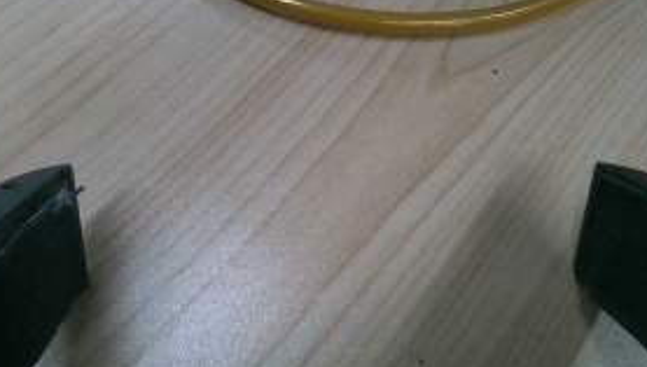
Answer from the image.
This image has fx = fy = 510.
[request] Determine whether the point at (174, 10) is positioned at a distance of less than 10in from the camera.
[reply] yes
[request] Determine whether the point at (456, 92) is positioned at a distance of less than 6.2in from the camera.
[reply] yes
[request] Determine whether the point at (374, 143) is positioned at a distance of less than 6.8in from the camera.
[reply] yes
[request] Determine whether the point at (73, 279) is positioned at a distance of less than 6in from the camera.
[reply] yes
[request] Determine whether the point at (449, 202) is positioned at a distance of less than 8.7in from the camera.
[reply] yes
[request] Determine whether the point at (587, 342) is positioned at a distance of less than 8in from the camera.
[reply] yes
